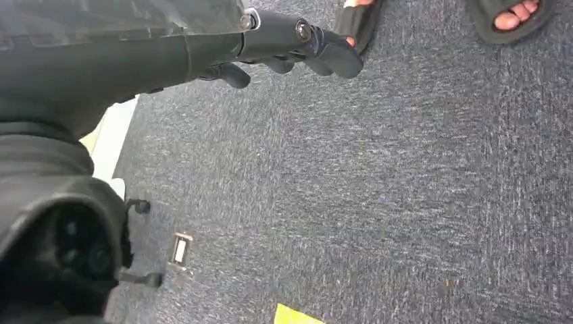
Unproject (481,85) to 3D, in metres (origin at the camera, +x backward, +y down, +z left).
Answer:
(-0.562, -0.153, -0.373)

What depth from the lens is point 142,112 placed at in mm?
1671

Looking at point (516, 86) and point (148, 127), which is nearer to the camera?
point (516, 86)

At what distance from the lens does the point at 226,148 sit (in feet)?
3.449

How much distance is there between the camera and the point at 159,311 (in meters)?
1.071

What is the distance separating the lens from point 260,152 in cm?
93.1

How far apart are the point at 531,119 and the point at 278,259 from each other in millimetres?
631

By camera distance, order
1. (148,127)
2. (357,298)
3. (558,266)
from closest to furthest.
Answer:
(558,266)
(357,298)
(148,127)

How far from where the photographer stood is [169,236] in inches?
45.29

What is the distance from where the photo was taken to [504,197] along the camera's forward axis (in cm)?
49.2

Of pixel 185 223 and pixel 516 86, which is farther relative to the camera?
pixel 185 223

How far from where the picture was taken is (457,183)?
54.6cm

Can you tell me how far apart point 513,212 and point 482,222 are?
4.9cm

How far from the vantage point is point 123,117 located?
175.3cm

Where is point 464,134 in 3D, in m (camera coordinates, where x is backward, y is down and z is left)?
(-0.558, -0.056, -0.337)

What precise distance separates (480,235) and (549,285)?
0.107 m

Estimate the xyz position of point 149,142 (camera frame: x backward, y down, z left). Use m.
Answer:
(-1.504, -0.111, 0.739)

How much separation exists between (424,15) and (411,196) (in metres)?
0.433

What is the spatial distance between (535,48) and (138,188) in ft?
5.137

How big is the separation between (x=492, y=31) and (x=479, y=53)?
4.6cm

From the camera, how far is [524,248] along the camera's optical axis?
1.505 ft

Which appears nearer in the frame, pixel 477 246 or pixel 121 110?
pixel 477 246

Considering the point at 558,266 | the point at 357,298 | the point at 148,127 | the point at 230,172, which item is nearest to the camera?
the point at 558,266
